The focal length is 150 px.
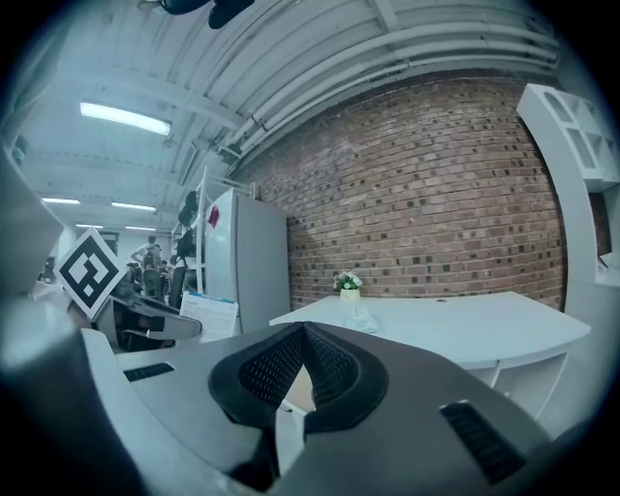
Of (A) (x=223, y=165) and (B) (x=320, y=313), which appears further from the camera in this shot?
(A) (x=223, y=165)

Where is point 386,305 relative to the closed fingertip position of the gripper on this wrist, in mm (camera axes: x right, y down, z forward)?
(419, 258, 607)

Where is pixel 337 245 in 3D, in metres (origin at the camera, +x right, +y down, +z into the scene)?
(0.202, -0.021, 1.061)

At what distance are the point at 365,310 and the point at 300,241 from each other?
2.721ft

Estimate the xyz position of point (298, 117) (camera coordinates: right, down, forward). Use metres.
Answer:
(-0.118, -1.378, 1.237)

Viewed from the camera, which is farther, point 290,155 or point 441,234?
point 290,155

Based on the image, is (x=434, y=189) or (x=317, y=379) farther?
(x=434, y=189)

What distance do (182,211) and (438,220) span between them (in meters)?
2.33

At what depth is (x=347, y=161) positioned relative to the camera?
1.02 m

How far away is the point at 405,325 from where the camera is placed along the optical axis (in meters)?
0.46

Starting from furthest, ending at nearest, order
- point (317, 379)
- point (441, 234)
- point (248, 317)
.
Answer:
1. point (248, 317)
2. point (441, 234)
3. point (317, 379)

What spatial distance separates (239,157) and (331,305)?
6.593 ft

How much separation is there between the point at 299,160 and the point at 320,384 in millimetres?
1523

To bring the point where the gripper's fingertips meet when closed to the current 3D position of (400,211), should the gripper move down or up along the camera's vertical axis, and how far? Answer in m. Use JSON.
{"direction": "up", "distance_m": 0.285}

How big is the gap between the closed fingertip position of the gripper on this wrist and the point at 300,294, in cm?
118.5

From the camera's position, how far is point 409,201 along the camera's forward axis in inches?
31.07

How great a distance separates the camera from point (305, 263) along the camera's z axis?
3.994 ft

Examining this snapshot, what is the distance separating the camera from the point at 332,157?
3.565 feet

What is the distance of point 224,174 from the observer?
1902mm

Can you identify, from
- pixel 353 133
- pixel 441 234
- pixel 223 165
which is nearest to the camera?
pixel 441 234

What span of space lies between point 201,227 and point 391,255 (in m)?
1.49

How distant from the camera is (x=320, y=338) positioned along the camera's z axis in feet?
0.27

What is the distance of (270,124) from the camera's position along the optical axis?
1213 mm

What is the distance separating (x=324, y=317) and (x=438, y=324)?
0.48 m

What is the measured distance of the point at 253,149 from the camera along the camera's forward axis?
168.4cm

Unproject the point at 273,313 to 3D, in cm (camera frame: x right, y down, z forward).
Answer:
(-28.0, 50.0, 105.6)

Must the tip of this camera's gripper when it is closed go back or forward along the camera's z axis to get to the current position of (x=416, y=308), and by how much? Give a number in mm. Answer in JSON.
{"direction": "forward", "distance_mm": 495}
